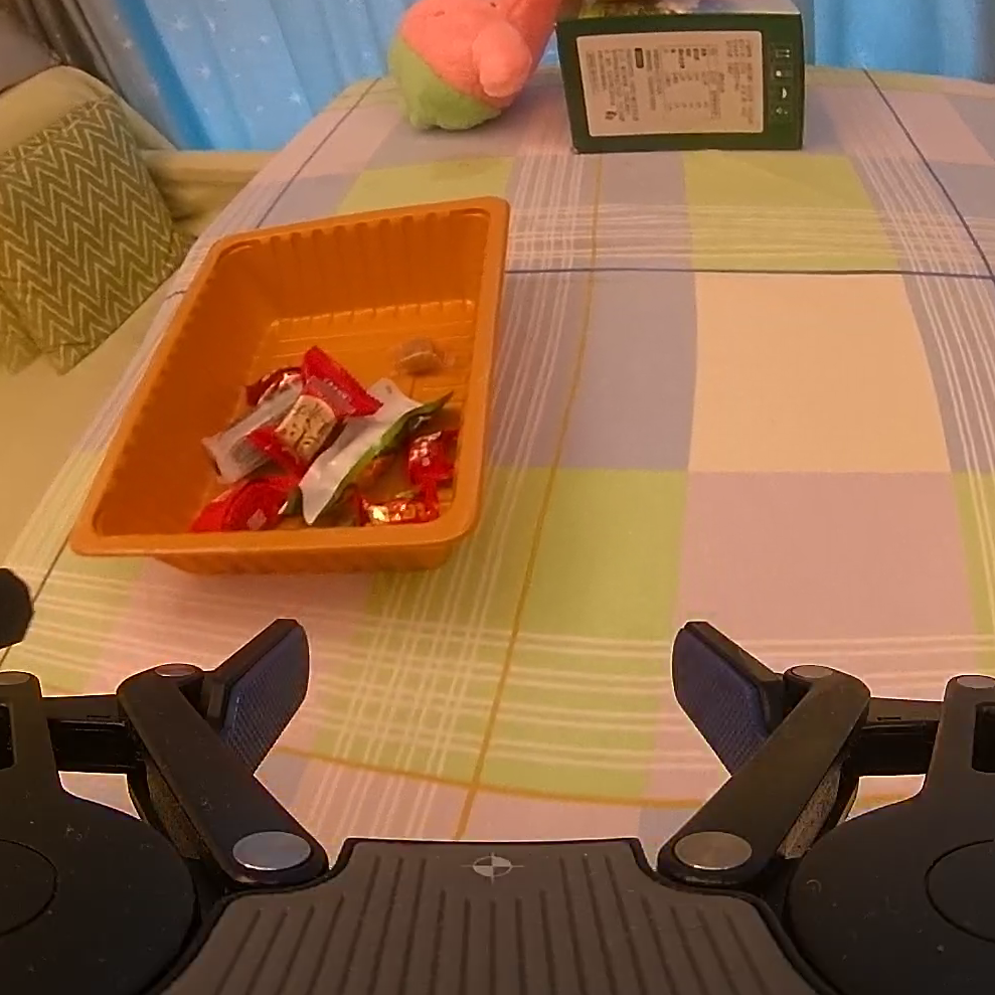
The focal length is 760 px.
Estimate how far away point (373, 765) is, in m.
0.312
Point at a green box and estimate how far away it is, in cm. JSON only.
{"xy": [707, 63], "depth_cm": 54.0}
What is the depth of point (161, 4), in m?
1.160
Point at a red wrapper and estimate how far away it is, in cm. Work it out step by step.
Location: (333, 395)
Edge pixels: (276, 461), (349, 372)
Span in pixels = √((349 - 276)² + (461 - 372)²) = 115 px
Physical span ≈ 6.5 cm
Distance from the camera = focal length × physical span / span in pixels = 760 × 6.5 / 115 = 43.0 cm
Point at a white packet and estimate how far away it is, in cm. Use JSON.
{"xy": [232, 454], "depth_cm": 42.5}
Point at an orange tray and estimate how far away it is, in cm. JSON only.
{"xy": [355, 286], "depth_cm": 51.6}
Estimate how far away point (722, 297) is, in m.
0.471
